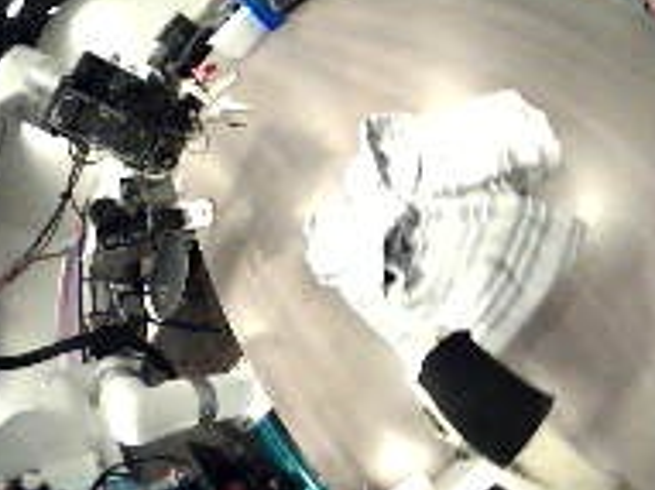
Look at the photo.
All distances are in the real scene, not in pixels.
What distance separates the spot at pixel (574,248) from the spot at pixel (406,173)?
21.7 centimeters
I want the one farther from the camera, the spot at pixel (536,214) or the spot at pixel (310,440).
The spot at pixel (310,440)
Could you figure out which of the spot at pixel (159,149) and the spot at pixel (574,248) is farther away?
The spot at pixel (159,149)
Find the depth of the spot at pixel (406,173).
32.5 centimeters
